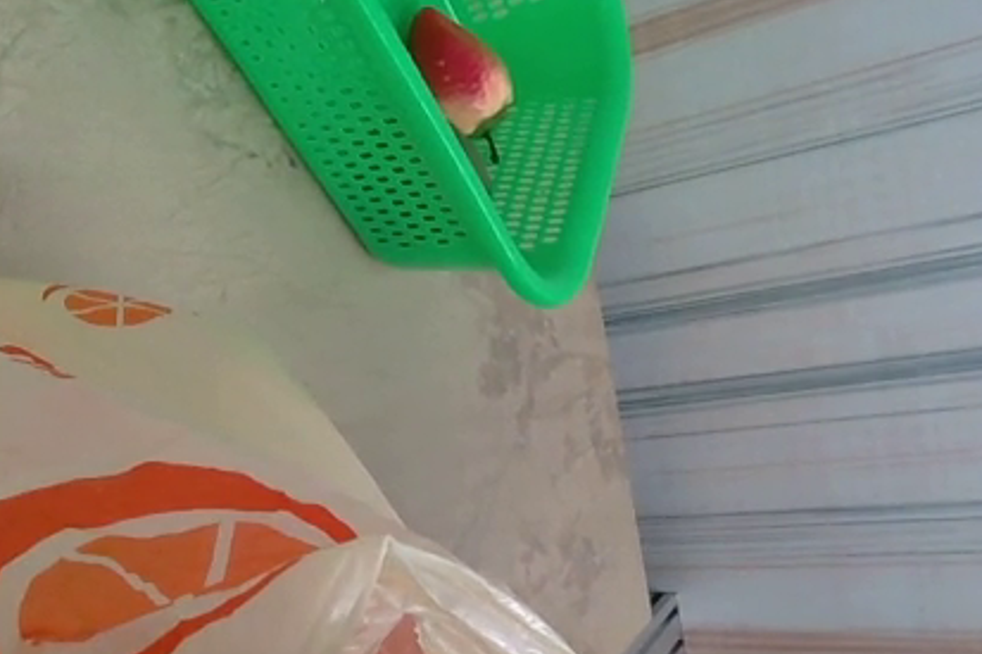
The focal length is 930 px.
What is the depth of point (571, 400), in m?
0.687
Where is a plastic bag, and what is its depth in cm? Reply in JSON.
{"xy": [20, 640], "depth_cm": 14.0}
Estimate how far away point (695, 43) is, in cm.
73.5
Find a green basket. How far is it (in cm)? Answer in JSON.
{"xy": [353, 67], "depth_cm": 37.4}
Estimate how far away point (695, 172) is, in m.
0.754
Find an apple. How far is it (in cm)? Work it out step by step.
Pixel: (462, 72)
Edge pixels: (421, 10), (494, 119)
Size in the image = √((494 − 421)² + (119 − 10)²) = 131 px
Actual size ≈ 7.4 cm
Depth = focal length × actual size / size in the image = 930 × 7.4 / 131 = 52.5 cm
